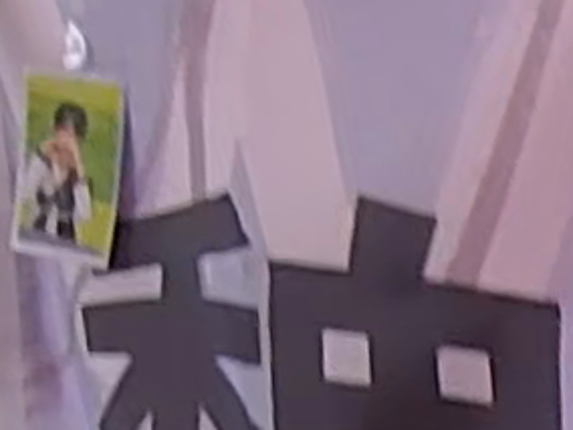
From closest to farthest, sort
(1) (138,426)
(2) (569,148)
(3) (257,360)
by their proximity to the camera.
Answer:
(2) (569,148), (3) (257,360), (1) (138,426)

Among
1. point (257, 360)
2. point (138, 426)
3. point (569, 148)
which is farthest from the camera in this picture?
point (138, 426)

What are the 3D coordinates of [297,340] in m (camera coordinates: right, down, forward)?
(0.005, 0.052, 0.574)

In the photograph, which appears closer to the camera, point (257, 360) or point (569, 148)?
point (569, 148)

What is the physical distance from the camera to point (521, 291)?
512mm

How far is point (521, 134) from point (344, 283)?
0.330 feet

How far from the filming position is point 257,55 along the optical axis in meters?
0.571

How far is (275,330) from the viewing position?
58.1cm

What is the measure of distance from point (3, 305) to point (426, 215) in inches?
11.72

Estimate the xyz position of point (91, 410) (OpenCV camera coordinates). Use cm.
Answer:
(-9.8, 9.8, 69.4)

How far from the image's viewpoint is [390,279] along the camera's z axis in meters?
0.541

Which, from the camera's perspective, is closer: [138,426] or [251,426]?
[251,426]

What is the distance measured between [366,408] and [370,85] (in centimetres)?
12.9

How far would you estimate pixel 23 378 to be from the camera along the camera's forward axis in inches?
29.30

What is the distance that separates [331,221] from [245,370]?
86 mm

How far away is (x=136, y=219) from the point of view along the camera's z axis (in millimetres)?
640

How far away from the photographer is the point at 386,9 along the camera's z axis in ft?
1.837

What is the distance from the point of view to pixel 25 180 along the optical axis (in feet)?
2.233

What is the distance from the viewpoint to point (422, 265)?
53.0cm

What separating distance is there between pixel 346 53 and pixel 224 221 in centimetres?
9.5

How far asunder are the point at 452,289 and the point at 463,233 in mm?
23

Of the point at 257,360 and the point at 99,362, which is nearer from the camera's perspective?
the point at 257,360

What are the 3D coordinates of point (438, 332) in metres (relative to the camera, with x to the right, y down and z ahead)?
(0.058, 0.045, 0.536)
